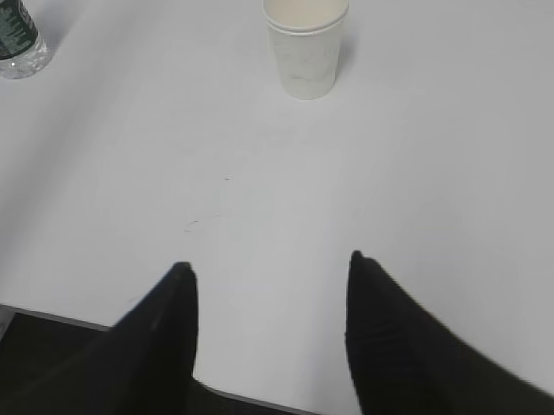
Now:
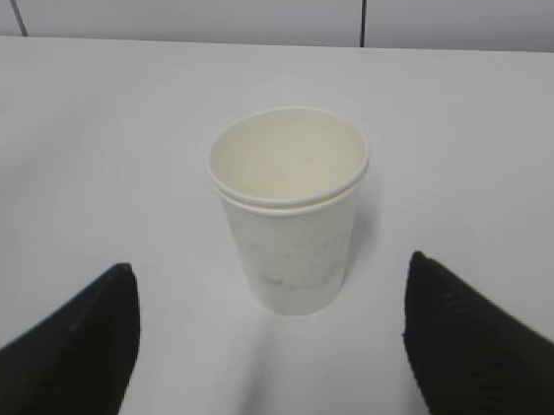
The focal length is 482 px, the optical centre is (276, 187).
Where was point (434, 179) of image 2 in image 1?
[395, 21]
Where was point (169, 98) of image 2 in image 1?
out of view
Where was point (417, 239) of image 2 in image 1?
[379, 57]
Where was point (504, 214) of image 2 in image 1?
[433, 42]
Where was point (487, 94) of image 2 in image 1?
out of view
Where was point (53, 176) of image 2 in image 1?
[145, 23]
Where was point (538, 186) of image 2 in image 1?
[458, 24]
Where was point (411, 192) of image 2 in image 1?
[379, 30]
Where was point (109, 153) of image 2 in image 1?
[178, 7]
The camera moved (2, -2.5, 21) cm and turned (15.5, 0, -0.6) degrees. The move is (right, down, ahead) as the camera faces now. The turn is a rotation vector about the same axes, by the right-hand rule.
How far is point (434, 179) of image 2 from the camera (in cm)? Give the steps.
Match in image 1: (395, 21)
Lens distortion: small
Without the rotation = (395, 21) rotated by (-15.5, 0, 0.6) degrees = (390, 159)
Disparity in x = 390 − 434 = -44 px
Pixels from centre = 390 − 276 = 114 px
Depth = (focal length × move right − pixels from centre × move ahead) / disparity = (482 × 2 − 114 × 21) / (-44) = (964 − 2394) / (-44) = -1430 / (-44) = 32.5 cm
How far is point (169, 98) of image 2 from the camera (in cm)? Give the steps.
Match in image 1: out of view, so can't triangulate
Estimated depth ≈ 43.9 cm
